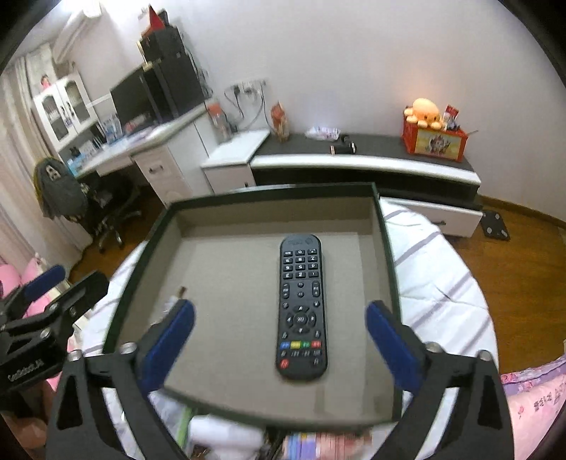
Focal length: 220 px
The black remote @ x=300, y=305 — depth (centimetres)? That's 20 centimetres.
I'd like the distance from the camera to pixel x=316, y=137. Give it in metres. Its depth is about 1.10 metres.
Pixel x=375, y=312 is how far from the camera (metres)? Its depth is about 0.10 metres.
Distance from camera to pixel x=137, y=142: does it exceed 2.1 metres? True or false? False.
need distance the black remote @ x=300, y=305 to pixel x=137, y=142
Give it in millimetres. My estimate is 1259 millimetres.
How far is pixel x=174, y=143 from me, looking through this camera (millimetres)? 911 millimetres.
